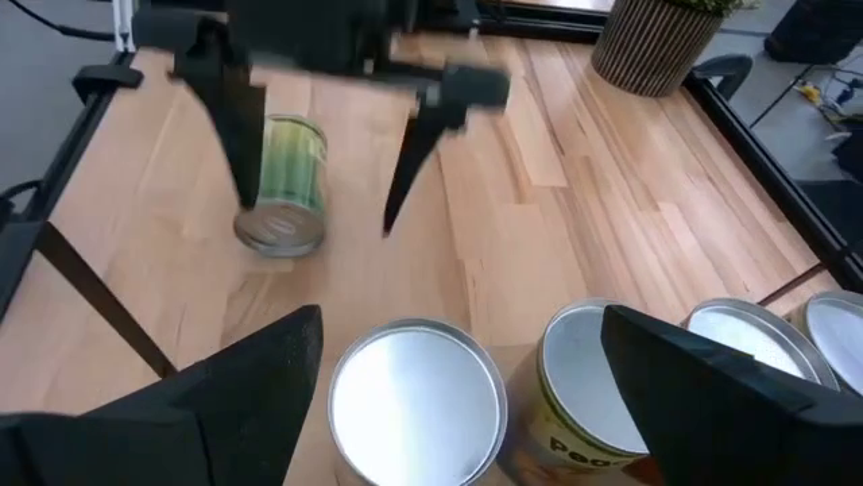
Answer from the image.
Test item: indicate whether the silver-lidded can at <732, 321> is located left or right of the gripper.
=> Right.
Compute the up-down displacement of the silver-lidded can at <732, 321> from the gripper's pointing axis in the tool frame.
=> 5.3 cm down.
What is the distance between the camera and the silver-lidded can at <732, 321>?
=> Approximately 21.2 cm.
